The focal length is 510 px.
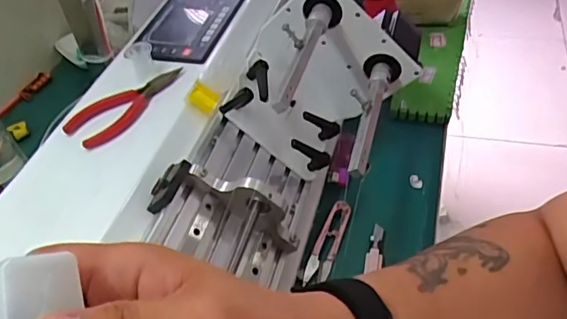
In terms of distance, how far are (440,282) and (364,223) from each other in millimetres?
201

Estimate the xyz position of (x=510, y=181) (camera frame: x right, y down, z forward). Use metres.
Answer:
(0.692, 0.067, 1.545)

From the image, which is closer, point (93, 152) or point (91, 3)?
point (93, 152)

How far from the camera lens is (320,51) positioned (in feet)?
1.656

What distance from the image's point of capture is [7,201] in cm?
39.5

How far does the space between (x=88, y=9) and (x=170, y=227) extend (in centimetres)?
30.4

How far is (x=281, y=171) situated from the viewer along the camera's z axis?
0.494 m

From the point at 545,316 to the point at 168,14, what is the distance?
0.481m

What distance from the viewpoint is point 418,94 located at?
625 millimetres

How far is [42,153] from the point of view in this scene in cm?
43.2

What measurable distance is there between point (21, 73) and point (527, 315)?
76.5 cm

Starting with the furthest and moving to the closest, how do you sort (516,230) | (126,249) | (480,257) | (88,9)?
(88,9), (516,230), (480,257), (126,249)

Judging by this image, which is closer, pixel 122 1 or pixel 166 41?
pixel 166 41

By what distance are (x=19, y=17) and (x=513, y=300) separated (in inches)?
28.52

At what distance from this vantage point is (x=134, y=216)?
1.336 feet

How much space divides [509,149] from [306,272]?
4.405 feet

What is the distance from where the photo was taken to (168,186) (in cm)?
39.3

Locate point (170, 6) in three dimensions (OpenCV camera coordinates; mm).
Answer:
(-135, -182, 603)

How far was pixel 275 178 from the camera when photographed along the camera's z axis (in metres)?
0.483

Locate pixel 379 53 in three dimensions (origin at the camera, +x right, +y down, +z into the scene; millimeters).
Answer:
(93, -103, 490)

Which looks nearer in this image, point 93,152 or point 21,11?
point 93,152

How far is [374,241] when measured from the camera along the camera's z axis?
50.2 cm

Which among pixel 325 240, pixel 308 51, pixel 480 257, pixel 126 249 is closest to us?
pixel 126 249
